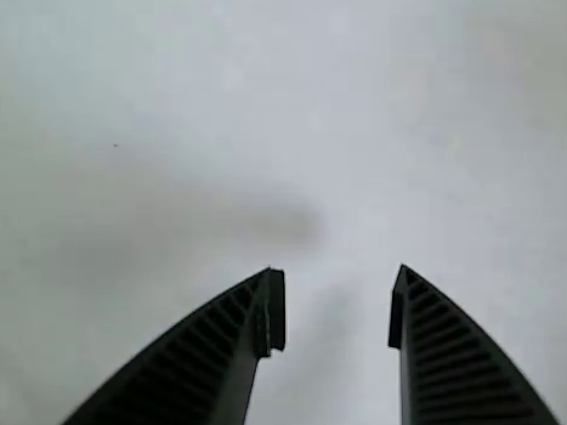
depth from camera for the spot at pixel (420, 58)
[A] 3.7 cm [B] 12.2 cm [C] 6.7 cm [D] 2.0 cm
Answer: B
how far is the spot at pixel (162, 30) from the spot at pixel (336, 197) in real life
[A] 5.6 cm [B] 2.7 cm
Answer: A
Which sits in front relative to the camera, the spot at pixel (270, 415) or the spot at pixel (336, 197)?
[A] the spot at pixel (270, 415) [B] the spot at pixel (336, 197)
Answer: B
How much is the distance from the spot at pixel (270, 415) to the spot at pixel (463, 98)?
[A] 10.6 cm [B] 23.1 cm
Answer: A
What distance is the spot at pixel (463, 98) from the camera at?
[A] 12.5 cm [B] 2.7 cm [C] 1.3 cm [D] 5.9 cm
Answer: A
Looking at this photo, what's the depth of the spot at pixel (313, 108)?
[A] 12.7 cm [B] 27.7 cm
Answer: A
